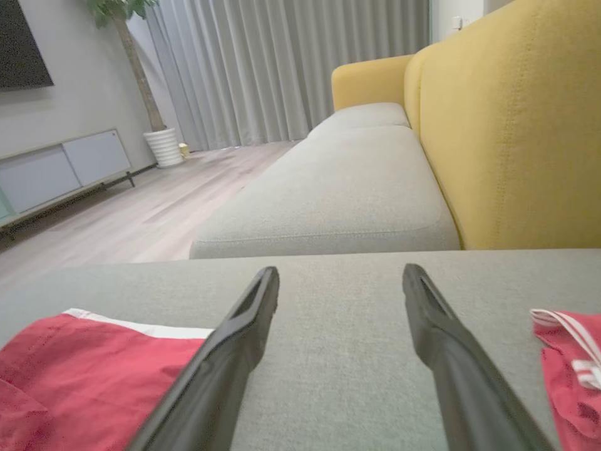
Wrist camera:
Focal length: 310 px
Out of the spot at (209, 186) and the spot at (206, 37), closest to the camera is the spot at (209, 186).
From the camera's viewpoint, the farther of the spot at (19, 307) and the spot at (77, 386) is the spot at (19, 307).
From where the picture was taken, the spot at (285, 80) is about 3.65 metres away.
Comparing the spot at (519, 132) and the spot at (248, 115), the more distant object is the spot at (248, 115).
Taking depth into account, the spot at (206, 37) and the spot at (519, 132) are 4.05 metres apart.
